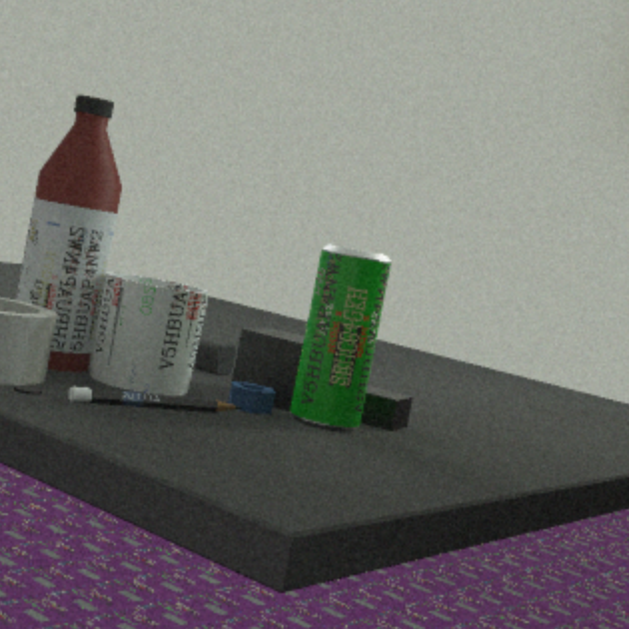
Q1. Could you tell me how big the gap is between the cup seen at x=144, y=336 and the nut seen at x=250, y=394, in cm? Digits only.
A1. 3.3

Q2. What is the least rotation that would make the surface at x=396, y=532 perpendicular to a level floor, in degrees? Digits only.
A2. 0

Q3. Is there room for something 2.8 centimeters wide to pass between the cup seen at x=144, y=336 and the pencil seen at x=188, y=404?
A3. Yes

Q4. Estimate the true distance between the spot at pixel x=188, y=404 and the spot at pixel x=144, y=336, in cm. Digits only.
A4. 7.0

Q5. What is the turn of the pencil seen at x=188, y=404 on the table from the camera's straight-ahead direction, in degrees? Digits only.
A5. 54

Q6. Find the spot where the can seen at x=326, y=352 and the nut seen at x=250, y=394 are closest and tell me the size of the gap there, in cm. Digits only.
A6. 1.4

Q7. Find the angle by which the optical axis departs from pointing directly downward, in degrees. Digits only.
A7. 86

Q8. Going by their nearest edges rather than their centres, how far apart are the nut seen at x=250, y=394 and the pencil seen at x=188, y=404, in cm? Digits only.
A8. 1.7

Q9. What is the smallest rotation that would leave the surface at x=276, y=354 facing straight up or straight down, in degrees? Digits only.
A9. 90

